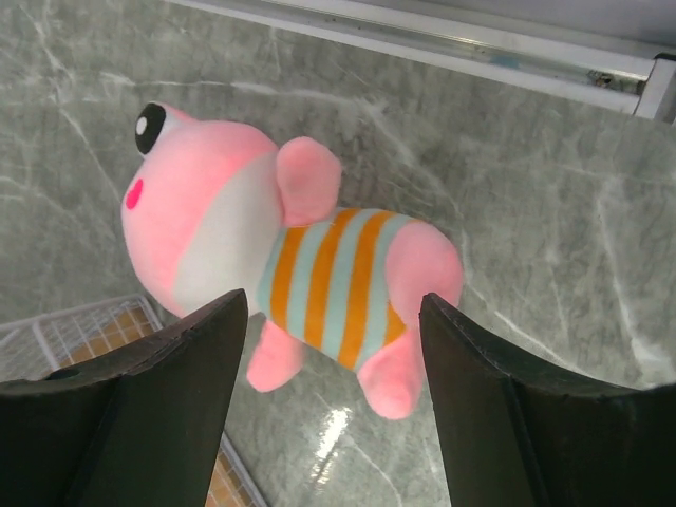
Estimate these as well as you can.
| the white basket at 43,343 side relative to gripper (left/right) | Left |
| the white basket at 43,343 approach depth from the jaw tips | 0.8 inches |
